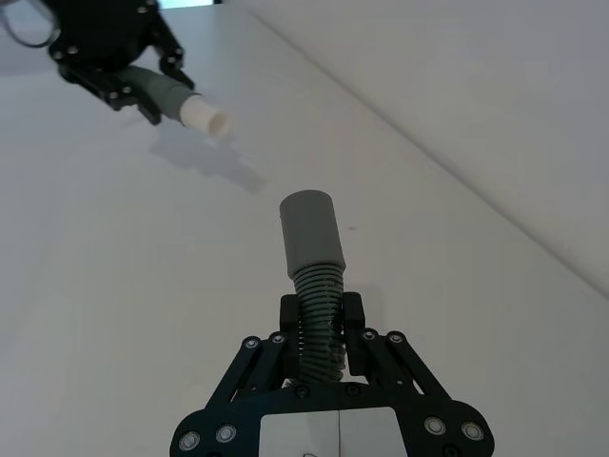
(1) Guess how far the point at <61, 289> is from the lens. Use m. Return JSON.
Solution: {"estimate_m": 0.33}
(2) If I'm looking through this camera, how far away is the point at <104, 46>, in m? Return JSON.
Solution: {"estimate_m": 0.25}
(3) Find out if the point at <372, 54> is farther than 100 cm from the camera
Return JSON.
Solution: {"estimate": false}
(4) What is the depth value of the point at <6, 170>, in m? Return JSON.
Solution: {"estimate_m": 0.41}
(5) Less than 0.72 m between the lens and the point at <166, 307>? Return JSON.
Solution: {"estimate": true}
